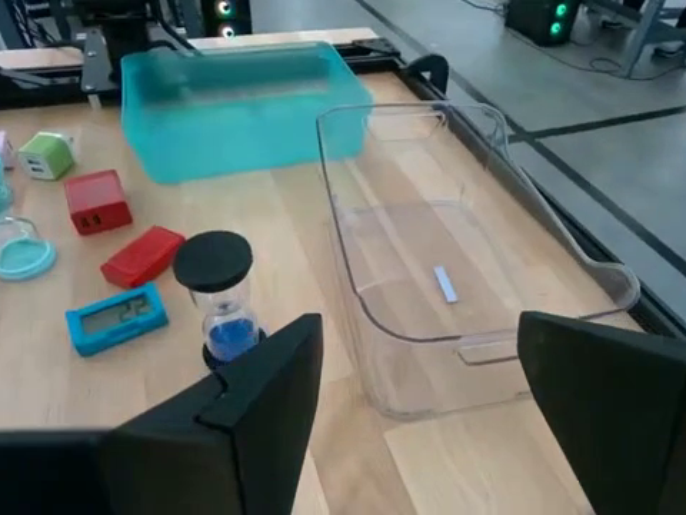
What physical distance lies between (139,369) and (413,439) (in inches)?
7.80

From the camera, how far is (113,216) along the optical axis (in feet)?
1.444

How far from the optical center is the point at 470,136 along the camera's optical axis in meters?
0.564

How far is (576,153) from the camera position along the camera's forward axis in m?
2.159

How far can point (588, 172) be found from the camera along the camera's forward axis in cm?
204.0

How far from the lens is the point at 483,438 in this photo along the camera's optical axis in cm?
30.5

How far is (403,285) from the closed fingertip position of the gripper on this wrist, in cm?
29.6

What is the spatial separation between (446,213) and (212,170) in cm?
25.1

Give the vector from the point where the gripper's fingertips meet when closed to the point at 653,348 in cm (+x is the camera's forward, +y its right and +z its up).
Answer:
(-4.2, 2.7, 0.4)

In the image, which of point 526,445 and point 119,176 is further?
point 119,176

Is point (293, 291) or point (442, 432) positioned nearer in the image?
point (442, 432)

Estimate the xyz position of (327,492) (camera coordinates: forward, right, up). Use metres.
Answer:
(0.282, -0.008, -0.142)

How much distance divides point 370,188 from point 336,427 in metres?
0.270

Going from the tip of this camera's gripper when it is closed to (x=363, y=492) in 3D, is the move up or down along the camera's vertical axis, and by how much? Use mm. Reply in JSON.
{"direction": "down", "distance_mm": 125}

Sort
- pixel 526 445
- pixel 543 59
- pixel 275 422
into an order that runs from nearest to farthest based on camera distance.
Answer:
pixel 275 422 < pixel 526 445 < pixel 543 59

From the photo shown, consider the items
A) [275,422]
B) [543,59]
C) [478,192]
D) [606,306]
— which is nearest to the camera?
[275,422]

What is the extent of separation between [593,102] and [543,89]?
0.294 metres

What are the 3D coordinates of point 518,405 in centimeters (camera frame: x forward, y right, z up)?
(32.2, 12.6, -10.6)

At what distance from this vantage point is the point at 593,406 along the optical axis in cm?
7.3

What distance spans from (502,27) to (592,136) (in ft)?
4.991

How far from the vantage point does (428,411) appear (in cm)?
31.8

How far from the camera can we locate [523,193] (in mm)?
484

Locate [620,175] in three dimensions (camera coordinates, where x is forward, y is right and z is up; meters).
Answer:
(2.037, 1.292, 0.382)

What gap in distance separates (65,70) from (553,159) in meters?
2.019

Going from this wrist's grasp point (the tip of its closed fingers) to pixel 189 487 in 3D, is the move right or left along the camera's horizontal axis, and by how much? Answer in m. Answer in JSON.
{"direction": "left", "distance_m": 0.036}

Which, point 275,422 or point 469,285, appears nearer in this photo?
point 275,422

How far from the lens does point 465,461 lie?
11.59 inches
